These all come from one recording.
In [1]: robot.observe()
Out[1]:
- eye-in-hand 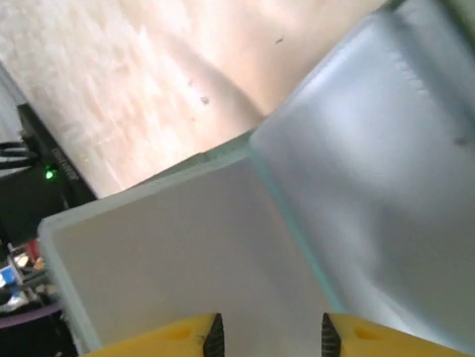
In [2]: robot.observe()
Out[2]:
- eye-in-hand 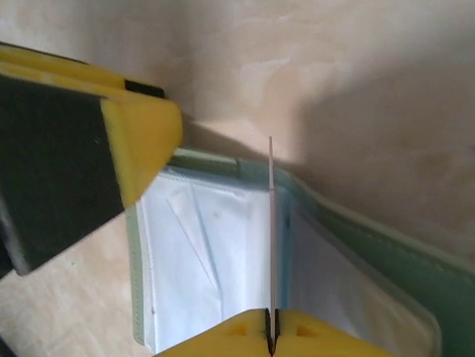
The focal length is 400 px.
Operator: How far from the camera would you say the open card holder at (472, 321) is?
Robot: 10 cm
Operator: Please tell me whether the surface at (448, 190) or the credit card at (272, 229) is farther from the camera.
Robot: the credit card at (272, 229)
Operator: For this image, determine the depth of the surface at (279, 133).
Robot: 13 cm
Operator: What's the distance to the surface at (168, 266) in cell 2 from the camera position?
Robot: 19 cm
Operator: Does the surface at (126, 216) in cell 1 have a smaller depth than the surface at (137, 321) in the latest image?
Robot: yes
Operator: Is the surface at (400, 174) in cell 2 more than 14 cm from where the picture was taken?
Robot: no
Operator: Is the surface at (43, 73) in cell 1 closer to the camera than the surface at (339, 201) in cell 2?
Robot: no
